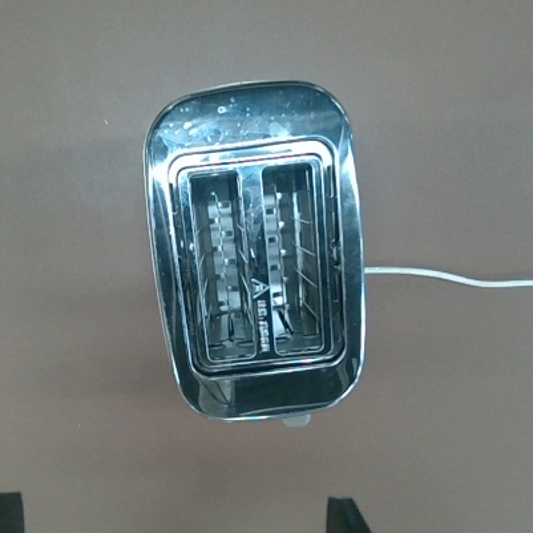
Q: Whats the length of the toaster
[centimeters]
A: 24.7
Q: need width of the toaster
[centimeters]
A: 15.5
Q: At what distance from the camera does the toaster appear? [centimeters]
A: 38.9
